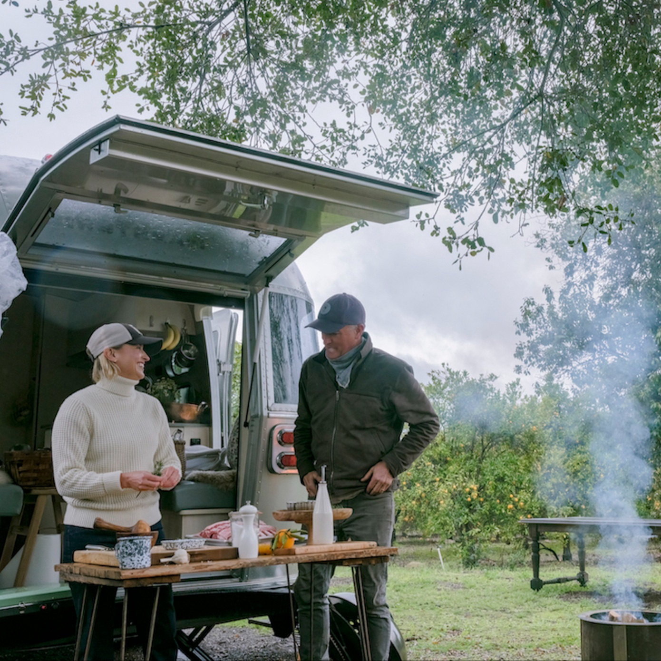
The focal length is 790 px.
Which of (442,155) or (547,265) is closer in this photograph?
(442,155)

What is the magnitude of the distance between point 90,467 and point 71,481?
16 cm

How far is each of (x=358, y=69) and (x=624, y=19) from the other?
2.93 metres

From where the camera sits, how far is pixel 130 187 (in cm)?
344

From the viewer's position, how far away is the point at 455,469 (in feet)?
35.0

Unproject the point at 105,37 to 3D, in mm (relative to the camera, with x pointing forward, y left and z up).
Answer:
(7750, 2198, 2868)

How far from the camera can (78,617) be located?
2926 mm

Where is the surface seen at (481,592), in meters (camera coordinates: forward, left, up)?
(8.83, -1.68, -2.92)

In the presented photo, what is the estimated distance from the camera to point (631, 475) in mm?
10859

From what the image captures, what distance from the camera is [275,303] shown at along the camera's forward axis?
4.67 m

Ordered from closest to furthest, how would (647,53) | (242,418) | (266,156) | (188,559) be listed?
(188,559), (266,156), (242,418), (647,53)

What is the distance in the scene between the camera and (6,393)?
663cm

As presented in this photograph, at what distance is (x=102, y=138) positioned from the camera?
2828 millimetres

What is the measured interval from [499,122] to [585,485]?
5.11 m

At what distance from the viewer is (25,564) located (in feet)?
13.3

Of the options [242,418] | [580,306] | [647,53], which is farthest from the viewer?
[580,306]

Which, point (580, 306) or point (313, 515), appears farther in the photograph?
point (580, 306)

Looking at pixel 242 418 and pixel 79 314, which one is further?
pixel 79 314

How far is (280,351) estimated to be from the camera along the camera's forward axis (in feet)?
15.1

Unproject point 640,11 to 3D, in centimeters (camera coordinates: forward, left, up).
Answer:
(671, -262, 270)

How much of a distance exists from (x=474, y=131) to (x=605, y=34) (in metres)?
2.28

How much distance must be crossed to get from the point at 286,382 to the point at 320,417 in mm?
850

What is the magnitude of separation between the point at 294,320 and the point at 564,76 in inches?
188
